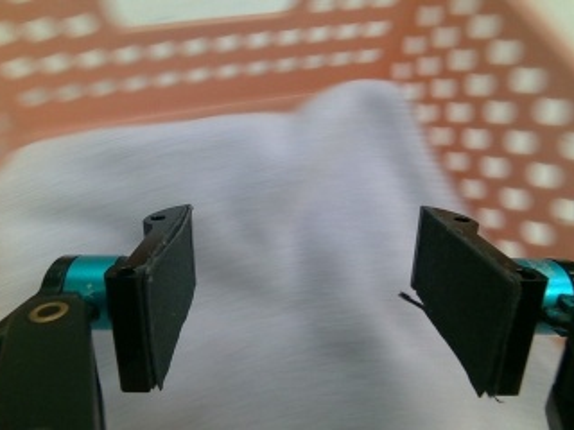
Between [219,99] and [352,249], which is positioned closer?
[352,249]

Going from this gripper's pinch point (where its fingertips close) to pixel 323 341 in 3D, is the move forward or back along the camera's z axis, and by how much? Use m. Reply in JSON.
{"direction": "forward", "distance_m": 0.078}

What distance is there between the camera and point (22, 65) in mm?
228

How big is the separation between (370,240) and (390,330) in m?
0.048

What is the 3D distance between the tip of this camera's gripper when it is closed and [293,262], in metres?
0.099

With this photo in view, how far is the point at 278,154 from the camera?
0.785 feet

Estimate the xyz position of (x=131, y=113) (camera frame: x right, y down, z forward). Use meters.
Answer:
(-0.107, -0.070, 0.262)

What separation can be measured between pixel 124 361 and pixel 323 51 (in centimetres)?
23.7

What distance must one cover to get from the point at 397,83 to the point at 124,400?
24.6 cm

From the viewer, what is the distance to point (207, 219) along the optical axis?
0.221 m

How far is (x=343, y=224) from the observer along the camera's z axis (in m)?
0.220

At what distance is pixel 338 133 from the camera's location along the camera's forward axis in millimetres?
246

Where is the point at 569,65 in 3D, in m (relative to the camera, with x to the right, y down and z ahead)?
(0.116, -0.062, 0.165)

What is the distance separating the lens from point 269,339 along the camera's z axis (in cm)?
19.3

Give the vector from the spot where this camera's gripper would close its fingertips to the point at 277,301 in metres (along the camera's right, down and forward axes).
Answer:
(-0.009, 0.038, 0.088)

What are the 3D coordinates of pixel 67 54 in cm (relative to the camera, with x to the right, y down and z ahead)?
(-13.4, -9.8, 22.9)

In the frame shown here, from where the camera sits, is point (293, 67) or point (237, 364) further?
point (293, 67)

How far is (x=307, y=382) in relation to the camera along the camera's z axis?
0.600 ft

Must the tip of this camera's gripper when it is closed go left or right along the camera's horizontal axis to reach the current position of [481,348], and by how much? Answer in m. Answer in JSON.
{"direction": "right", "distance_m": 0.035}

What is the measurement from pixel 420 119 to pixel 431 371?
5.89 inches

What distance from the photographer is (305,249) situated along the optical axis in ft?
0.703

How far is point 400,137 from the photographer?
245mm

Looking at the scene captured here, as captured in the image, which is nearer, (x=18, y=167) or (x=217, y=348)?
(x=217, y=348)

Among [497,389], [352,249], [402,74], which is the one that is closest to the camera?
[497,389]

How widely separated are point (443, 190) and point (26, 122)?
0.271m

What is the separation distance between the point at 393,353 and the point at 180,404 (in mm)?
103

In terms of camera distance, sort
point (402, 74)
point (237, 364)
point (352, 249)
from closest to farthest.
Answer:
point (237, 364)
point (352, 249)
point (402, 74)
